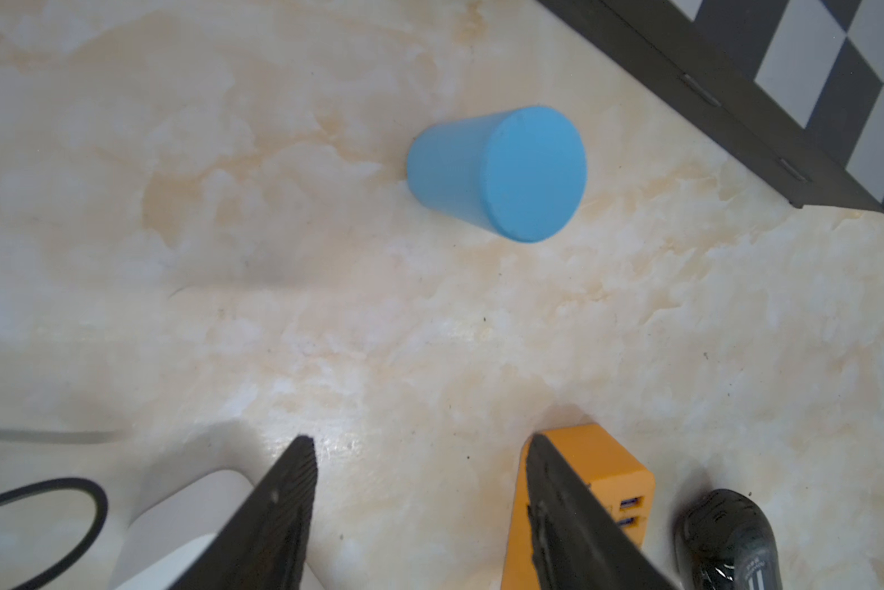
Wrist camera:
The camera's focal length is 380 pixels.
**Question:** Please report the distance between the fingertips and the white power strip at x=182, y=523. Report lengths in millimetres. No need to be exact. Answer in a sentence.
**Answer:** The separation between the fingertips and the white power strip at x=182, y=523 measures 84 millimetres.

**Question:** Please report the distance between the fingertips and the blue cup at x=497, y=172. Report lengths in millimetres. No need to be exact. Answer in a sentence.
**Answer:** The separation between the fingertips and the blue cup at x=497, y=172 measures 68 millimetres.

